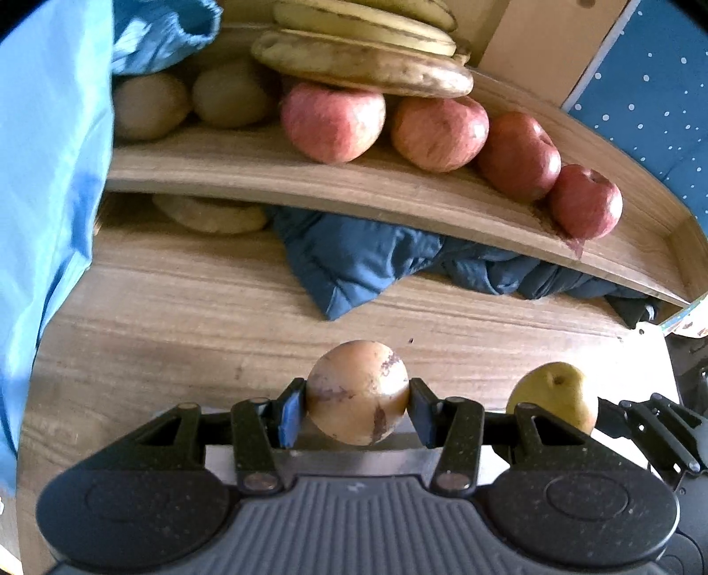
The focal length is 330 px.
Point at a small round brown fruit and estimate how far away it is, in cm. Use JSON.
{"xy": [357, 384], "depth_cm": 12.8}
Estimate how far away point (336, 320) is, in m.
0.222
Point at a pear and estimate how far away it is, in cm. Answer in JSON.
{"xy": [559, 388], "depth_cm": 13.5}
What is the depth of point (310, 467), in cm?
16.8
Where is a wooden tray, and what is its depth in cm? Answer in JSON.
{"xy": [261, 166], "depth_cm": 18.4}
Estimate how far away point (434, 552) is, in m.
0.041
